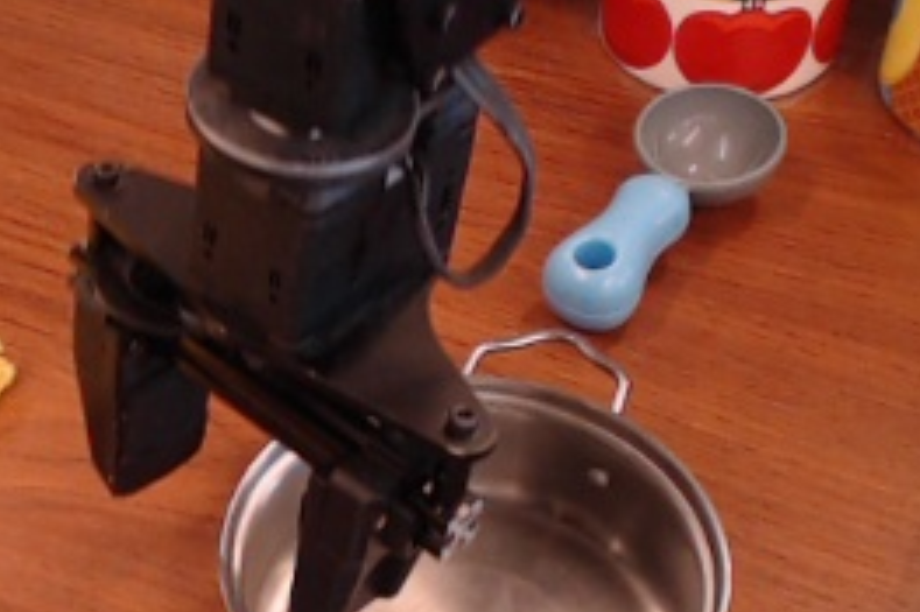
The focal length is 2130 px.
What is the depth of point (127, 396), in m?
0.426
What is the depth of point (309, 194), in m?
0.358
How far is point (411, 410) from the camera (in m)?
0.374
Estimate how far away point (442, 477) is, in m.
0.380
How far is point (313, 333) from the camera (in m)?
0.383
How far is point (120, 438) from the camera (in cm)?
43.3
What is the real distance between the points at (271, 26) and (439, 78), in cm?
3.0
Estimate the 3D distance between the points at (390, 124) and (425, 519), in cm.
7.3
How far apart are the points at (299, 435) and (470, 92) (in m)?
0.072
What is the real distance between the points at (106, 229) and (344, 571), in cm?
8.5
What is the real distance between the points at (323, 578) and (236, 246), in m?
0.067
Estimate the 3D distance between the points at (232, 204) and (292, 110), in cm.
2.7
